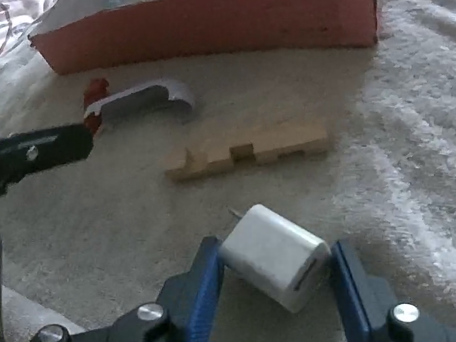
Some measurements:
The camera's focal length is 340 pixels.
the white plug near (273, 263) z distance from camera: 10 centimetres.
the white plug near (273, 263) real width: 3 centimetres.
